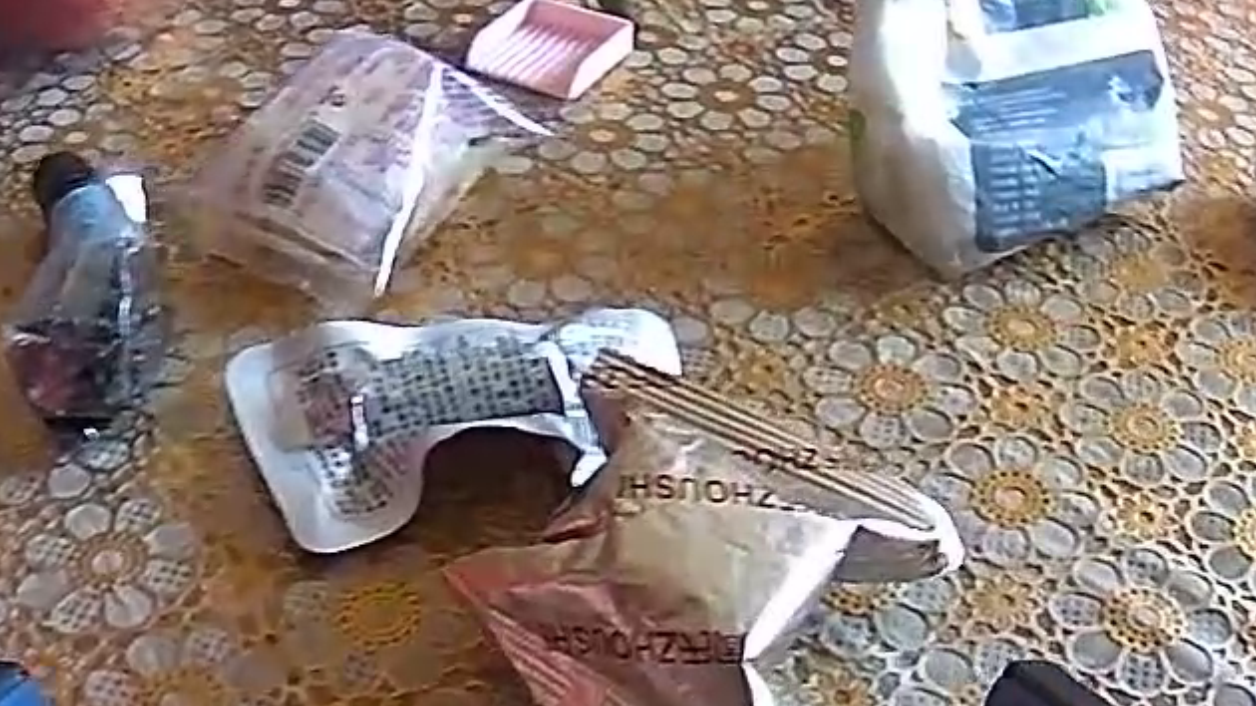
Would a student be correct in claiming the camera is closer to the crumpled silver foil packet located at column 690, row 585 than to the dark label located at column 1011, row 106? yes
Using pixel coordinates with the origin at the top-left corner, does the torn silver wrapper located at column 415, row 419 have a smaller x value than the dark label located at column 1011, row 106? yes
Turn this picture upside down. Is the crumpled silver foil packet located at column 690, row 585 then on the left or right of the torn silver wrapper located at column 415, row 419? left
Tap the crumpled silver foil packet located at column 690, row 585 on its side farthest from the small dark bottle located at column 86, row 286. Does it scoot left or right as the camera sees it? left
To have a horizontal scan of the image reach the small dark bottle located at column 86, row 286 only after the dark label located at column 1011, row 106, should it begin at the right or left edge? right
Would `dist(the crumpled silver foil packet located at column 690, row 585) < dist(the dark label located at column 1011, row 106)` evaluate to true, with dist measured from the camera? yes
